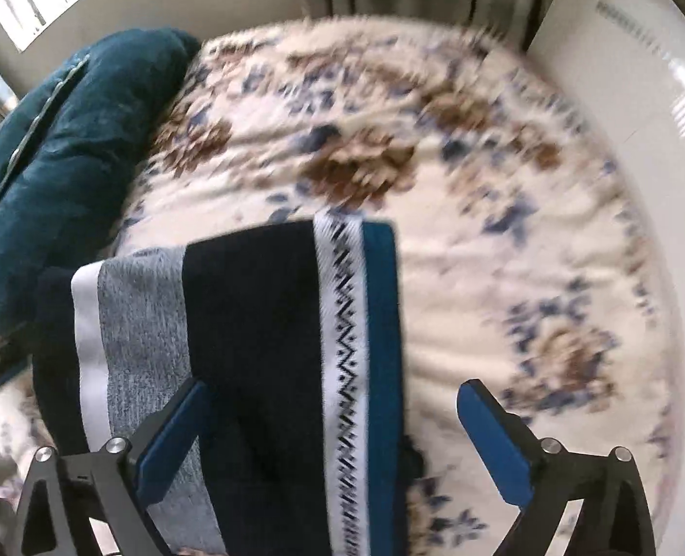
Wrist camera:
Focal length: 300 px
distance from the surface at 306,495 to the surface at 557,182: 570 millimetres.
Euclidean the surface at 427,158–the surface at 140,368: 454 millimetres.
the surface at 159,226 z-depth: 421 millimetres.
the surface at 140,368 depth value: 147 millimetres.
